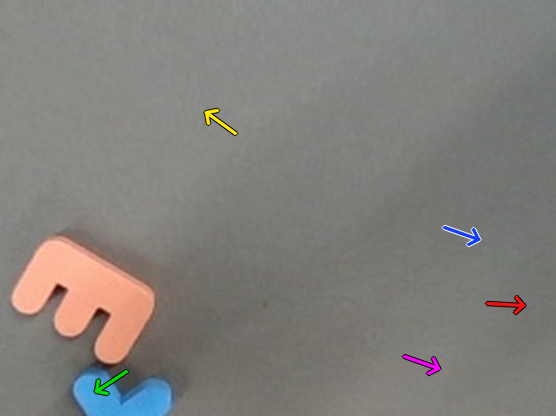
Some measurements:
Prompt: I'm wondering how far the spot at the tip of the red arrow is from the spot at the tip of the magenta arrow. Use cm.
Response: ~2.7 centimetres

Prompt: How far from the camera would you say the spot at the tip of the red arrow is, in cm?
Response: ~21.3 centimetres

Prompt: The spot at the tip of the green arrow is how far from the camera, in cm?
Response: ~19.7 centimetres

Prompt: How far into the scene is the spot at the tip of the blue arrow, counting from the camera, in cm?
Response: ~21.0 centimetres

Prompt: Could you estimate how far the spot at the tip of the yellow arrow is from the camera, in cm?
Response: ~20.1 centimetres

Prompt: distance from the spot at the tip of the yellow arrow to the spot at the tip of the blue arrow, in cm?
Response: ~7.5 centimetres

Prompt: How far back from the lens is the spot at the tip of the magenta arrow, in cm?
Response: ~21.2 centimetres

